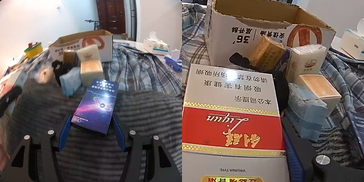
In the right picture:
Along the camera's viewing axis, the red-and-white carton seen at <229, 136> is 3.8 inches out.
When the surface at <230, 121> and the surface at <212, 19> are compared by distance to the camera, the closer is the surface at <230, 121>.
Between the surface at <231, 118> and the surface at <356, 21>, the lens is nearest to the surface at <231, 118>.
